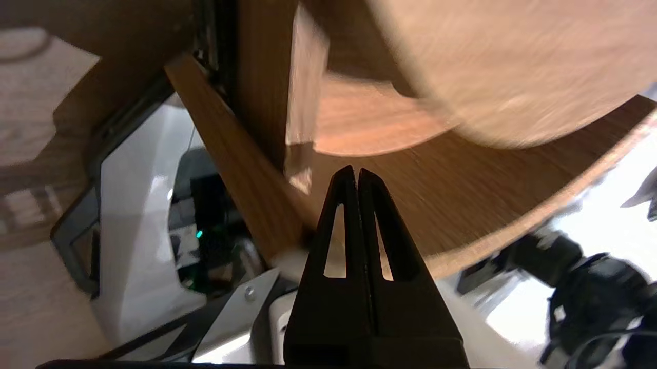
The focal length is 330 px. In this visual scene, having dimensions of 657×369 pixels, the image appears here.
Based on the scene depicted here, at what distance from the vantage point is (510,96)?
0.130 m

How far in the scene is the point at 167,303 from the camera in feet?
2.041

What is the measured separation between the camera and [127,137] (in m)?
0.421

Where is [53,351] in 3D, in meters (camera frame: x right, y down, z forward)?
(-0.746, 0.447, 0.903)

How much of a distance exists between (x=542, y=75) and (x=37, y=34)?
69.6 cm

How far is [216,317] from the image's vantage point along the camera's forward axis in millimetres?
332

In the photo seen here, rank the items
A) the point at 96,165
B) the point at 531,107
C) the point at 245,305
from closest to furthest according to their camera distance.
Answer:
1. the point at 531,107
2. the point at 245,305
3. the point at 96,165

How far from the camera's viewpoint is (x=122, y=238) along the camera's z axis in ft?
1.640

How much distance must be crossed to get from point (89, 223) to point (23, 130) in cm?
26.7

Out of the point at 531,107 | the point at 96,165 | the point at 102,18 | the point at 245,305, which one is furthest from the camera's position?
the point at 102,18

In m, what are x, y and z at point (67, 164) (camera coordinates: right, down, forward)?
(-0.514, -0.044, 0.656)

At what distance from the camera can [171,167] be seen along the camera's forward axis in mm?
464

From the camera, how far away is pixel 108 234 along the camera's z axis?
49.4 centimetres

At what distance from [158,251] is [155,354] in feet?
0.921

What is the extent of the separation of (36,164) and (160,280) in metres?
0.336

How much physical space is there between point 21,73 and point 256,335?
58.3cm

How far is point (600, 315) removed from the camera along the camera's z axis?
439 millimetres

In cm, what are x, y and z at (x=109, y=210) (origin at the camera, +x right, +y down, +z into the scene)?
(-31.1, 3.3, 47.3)

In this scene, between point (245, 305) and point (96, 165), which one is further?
point (96, 165)

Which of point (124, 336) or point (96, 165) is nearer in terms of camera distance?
point (96, 165)

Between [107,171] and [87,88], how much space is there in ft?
0.865

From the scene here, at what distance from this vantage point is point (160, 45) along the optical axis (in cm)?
61.8

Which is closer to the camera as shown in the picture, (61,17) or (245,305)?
(245,305)
